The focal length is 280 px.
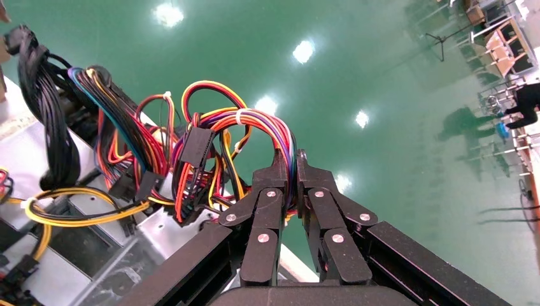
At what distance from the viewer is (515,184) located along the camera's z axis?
5012 millimetres

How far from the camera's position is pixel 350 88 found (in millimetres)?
2581

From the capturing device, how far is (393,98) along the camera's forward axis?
3.041m

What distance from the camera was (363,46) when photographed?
295.9cm

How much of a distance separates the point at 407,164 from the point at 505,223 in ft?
8.998

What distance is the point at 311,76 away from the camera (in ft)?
7.532

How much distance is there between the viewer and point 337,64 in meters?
2.571

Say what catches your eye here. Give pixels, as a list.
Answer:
- coloured wires (246, 131)

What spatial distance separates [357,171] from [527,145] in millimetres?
5277

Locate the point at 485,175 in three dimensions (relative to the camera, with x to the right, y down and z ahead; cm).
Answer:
(327.7, 31.0, 422.5)

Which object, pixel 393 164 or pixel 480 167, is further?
pixel 480 167

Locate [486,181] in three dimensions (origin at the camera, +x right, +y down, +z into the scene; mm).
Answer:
(3234, 392, 4156)

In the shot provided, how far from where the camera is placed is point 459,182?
3.531 m

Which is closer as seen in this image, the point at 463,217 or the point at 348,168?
the point at 348,168

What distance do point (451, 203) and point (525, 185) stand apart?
3.549m

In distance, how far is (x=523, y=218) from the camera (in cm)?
473.2

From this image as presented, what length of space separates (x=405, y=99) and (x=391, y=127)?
64.0 centimetres

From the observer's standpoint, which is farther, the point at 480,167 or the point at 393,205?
the point at 480,167
